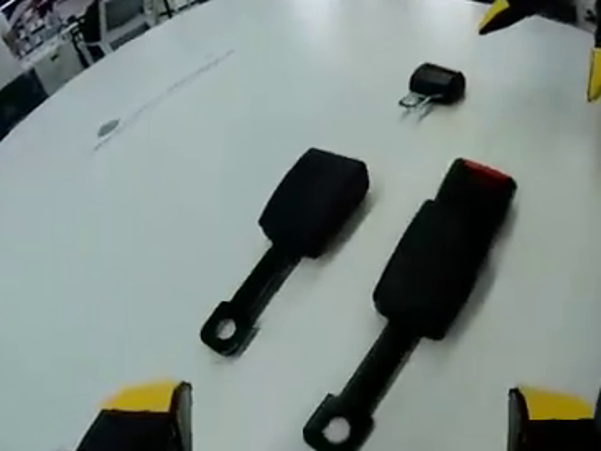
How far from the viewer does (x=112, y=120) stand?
16.58 inches

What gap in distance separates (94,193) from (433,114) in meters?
0.346

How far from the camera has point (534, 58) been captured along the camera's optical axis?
0.358 m

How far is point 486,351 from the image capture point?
0.527 ft

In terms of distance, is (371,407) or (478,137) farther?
(478,137)

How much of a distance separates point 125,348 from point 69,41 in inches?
101.79

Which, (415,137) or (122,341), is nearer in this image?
(122,341)

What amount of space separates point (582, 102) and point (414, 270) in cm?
32.4

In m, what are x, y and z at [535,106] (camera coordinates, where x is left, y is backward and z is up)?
(-0.241, -0.287, 0.126)

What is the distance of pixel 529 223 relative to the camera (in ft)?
0.674

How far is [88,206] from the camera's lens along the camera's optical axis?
30.3cm

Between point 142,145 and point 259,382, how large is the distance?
293mm

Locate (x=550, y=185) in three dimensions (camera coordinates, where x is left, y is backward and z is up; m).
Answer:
(-0.195, -0.222, 0.032)

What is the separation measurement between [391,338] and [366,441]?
5.7cm

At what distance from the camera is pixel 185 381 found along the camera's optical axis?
0.600ft

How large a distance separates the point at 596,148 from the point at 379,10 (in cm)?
46.0

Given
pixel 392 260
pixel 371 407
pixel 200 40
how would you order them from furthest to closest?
1. pixel 200 40
2. pixel 392 260
3. pixel 371 407

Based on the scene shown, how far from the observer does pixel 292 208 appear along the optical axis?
8.68 inches

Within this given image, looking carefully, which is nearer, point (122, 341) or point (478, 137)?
point (122, 341)

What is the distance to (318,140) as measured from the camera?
0.299 m

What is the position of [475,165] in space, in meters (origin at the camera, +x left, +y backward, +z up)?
(-0.118, -0.214, 0.041)

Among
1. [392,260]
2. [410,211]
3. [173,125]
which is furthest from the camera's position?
[173,125]

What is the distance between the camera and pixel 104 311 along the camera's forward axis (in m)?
0.220
